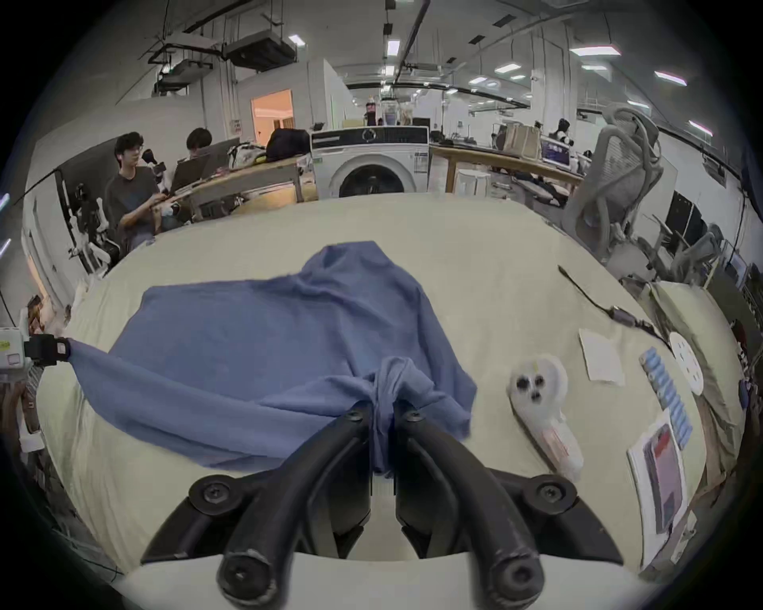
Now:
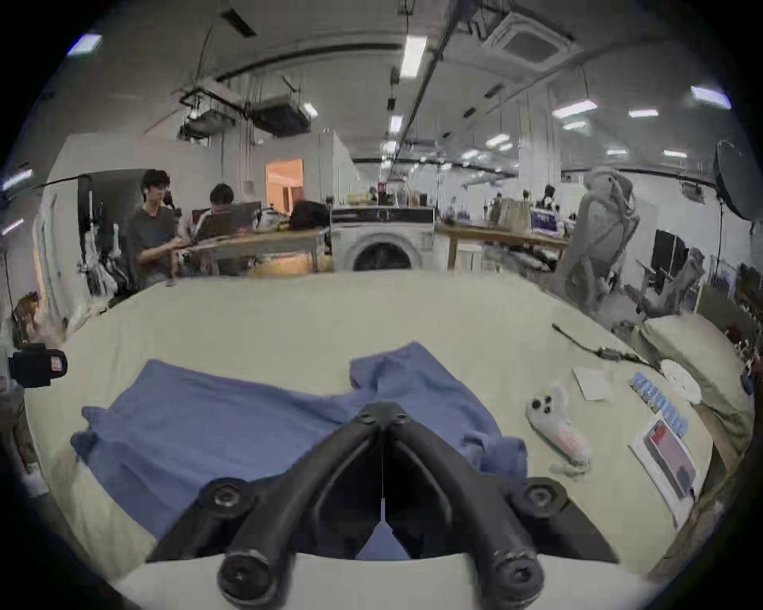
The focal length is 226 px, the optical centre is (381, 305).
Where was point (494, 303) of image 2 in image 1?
[491, 233]
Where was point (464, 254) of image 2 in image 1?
[465, 178]
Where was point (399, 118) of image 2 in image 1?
[397, 42]
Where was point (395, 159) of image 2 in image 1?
[394, 84]
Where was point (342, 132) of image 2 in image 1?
[333, 59]
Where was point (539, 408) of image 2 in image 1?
[526, 390]
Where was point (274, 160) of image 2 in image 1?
[260, 95]
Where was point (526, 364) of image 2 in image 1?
[520, 317]
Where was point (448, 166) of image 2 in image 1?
[454, 91]
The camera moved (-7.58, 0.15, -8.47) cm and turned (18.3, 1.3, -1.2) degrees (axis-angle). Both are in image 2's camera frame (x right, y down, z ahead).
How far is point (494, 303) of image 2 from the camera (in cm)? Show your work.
In image 1: (491, 233)
Lens distortion: too large to triangulate
Depth ≈ 63.4 cm
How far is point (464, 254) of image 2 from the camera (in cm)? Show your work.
In image 1: (465, 178)
Lens distortion: too large to triangulate
Depth ≈ 233.2 cm
